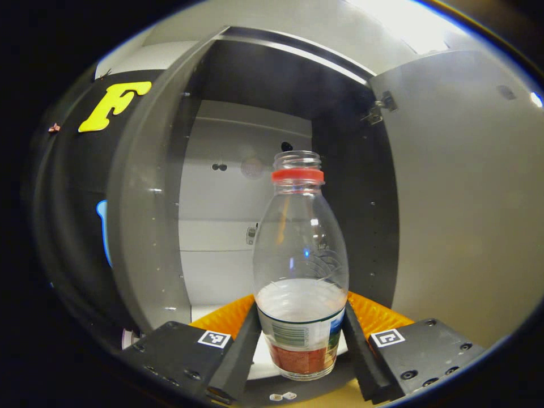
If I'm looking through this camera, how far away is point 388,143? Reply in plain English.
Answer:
Roughly 27.4 cm.
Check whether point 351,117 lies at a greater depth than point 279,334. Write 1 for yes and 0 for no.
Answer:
1
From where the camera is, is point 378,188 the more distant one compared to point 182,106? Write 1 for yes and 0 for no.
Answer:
1
